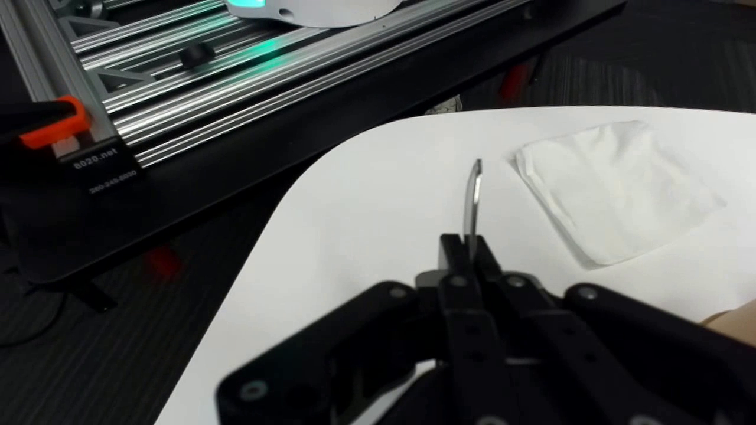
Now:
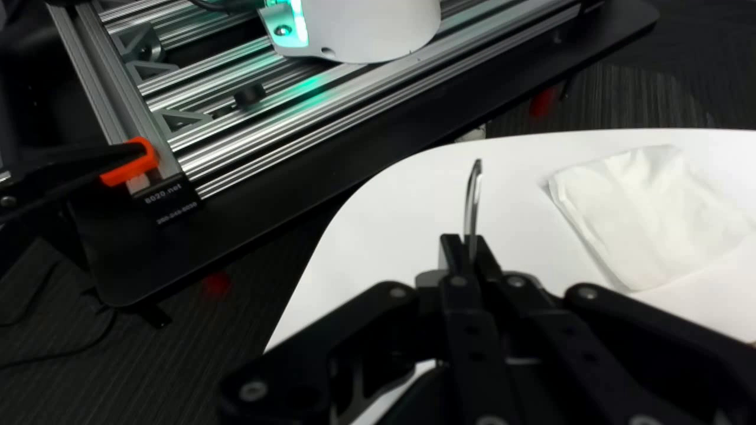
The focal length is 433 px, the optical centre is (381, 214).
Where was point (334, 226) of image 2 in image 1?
[289, 200]
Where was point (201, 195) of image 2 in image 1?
[141, 162]
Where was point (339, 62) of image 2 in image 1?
[298, 26]
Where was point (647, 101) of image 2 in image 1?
[612, 94]
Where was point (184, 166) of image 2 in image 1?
[120, 129]
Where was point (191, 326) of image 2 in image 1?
[147, 316]
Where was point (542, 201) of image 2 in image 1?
[510, 176]
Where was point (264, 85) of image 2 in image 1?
[216, 48]
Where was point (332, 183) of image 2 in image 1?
[288, 154]
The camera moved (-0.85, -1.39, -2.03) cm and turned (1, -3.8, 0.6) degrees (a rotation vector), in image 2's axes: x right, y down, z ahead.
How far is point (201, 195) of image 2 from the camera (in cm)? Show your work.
Match in image 1: (141, 162)
Lens distortion: small
Without the rotation = (141, 162) rotated by (-1, 3.8, -0.6) degrees = (177, 174)
Shift in x = 177 - 201 = -24 px
Pixels from centre = 177 - 381 = -204 px
Depth = (focal length × move right - pixels from centre × move ahead) / shift = (433 × (-0.85) - (-204) × (-2.03)) / (-24) = (-368.05 - 414.12) / (-24) = -782.17 / (-24) = 32.6 cm
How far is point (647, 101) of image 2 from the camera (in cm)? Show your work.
Match in image 1: (612, 94)
Lens distortion: small
Without the rotation = (612, 94) rotated by (-1, 3.8, -0.6) degrees = (648, 95)
Shift in y = 95 - 101 = -6 px, too small to triangulate
Depth ≈ 137.7 cm
